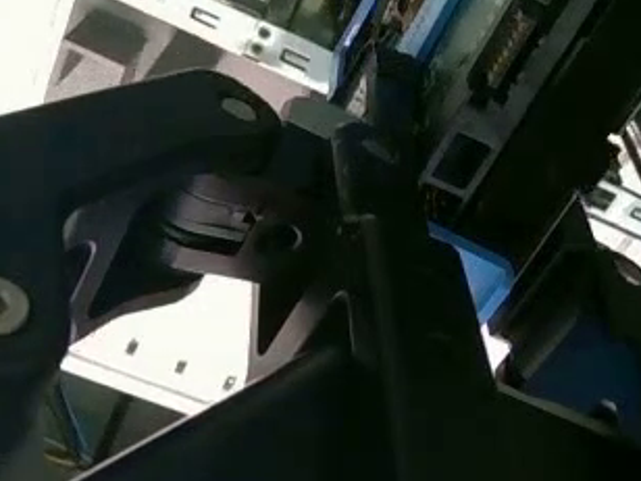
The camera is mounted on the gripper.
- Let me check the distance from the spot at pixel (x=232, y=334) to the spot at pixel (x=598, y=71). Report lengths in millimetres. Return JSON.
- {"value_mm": 552}
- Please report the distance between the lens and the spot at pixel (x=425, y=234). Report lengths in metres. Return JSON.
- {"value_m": 0.098}
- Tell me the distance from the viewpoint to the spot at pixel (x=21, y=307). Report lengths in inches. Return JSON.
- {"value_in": 2.8}
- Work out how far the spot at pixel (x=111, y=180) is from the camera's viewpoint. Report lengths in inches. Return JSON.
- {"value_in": 3.5}
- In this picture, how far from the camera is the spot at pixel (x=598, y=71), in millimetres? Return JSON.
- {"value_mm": 112}
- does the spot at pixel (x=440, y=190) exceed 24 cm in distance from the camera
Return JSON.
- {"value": false}
